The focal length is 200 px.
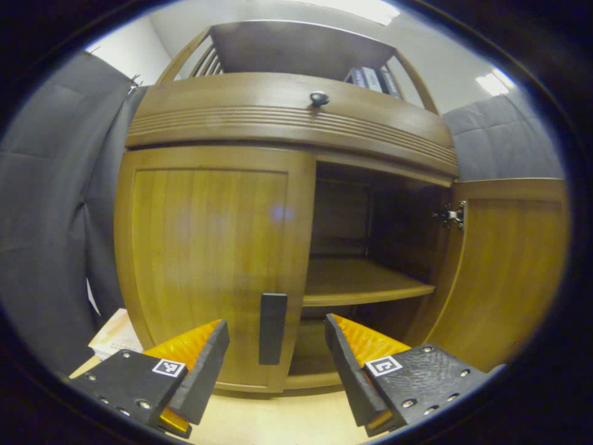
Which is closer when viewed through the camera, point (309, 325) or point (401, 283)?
point (401, 283)

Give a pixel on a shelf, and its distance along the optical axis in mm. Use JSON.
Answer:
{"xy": [356, 281], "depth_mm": 359}

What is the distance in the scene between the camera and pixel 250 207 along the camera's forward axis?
232 mm

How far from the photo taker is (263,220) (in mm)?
236

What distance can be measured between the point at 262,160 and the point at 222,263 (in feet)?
0.51

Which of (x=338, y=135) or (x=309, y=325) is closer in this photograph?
(x=338, y=135)

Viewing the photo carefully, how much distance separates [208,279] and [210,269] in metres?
0.02

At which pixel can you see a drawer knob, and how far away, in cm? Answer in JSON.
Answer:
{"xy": [319, 97], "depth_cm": 22.2}

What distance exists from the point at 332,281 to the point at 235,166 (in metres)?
0.28

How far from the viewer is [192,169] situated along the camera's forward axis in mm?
216

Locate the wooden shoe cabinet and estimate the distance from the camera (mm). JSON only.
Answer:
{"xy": [281, 123], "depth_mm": 229}

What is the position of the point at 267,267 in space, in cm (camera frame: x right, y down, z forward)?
(-3.6, 6.5, 24.1)

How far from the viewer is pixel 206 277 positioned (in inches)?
9.07

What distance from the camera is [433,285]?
0.31 meters

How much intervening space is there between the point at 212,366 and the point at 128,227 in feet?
0.80

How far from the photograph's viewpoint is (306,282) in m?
0.34

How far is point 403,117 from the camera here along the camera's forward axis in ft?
0.84

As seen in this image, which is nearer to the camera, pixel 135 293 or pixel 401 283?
pixel 135 293

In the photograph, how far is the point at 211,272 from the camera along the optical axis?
23.1cm

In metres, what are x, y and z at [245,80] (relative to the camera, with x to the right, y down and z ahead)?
(-0.067, -0.242, 0.216)
